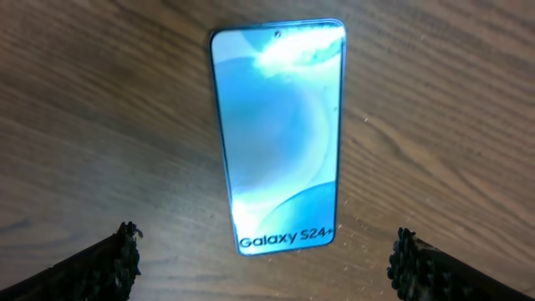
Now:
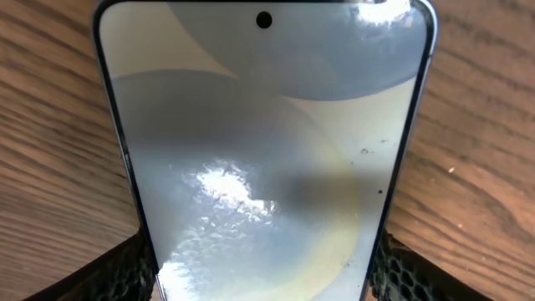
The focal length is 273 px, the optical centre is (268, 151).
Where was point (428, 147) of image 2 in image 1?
[354, 108]
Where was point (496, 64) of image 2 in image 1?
[378, 70]
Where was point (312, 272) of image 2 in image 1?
[301, 173]
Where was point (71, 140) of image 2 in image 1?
[186, 101]
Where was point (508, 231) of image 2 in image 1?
[398, 156]
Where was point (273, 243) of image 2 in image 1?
[282, 155]
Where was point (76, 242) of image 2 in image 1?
[173, 162]
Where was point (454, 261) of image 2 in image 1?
[374, 175]
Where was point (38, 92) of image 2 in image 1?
[177, 77]
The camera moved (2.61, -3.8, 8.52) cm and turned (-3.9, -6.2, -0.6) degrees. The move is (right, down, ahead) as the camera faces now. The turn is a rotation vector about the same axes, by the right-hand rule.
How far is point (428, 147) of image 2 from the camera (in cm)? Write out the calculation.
Match in image 1: (354, 108)
Lens distortion: small
Corrected for the turn = (354, 108) rotated by (3.9, 6.2, 0.6) degrees = (390, 88)
Parallax in y = 88 − 147 = -59 px
Pixels from centre = 88 − 151 = -63 px
Depth = (focal length × move down − pixels from centre × move ahead) / parallax = (273 × (-3.8) − (-63) × 8.52) / (-59) = (-1037.4 − (-536.76)) / (-59) = -500.64 / (-59) = 8.5 cm
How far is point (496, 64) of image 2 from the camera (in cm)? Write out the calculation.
Match in image 1: (378, 70)
Lens distortion: small
Corrected for the turn = (378, 70) rotated by (3.9, 6.2, 0.6) degrees = (418, 46)
Parallax in x = 418 − 496 = -78 px
Pixels from centre = 418 − 268 = 150 px
Depth = (focal length × move right − pixels from centre × move ahead) / parallax = (273 × 2.61 − 150 × 8.52) / (-78) = (712.53 − 1278) / (-78) = -565.47 / (-78) = 7.2 cm
